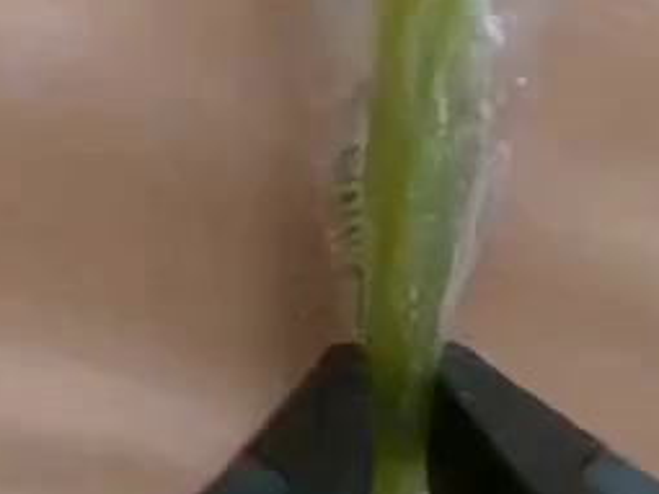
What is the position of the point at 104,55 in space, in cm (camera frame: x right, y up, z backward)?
(-2.9, 2.5, -10.7)

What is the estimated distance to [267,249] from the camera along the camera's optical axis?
11.5cm

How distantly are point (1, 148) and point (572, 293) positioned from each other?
0.081m

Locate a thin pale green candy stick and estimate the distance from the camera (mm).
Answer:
(407,156), 93 mm

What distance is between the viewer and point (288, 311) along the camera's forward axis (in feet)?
0.387

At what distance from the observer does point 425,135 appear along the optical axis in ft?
0.302

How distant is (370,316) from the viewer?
0.098 metres

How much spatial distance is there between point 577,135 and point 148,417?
72mm

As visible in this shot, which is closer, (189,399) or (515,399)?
(515,399)

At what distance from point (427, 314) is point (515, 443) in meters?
0.024

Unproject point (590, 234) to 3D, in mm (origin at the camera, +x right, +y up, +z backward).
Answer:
(37, 2, -117)

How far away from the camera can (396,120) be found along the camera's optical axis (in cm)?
9.3

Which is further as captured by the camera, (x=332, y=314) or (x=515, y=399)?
(x=332, y=314)

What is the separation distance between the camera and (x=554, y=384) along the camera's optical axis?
12.4cm

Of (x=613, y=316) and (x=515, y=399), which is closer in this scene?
(x=515, y=399)

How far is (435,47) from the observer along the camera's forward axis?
0.091 meters

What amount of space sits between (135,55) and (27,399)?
0.170 ft

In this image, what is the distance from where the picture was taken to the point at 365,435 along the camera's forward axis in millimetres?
79
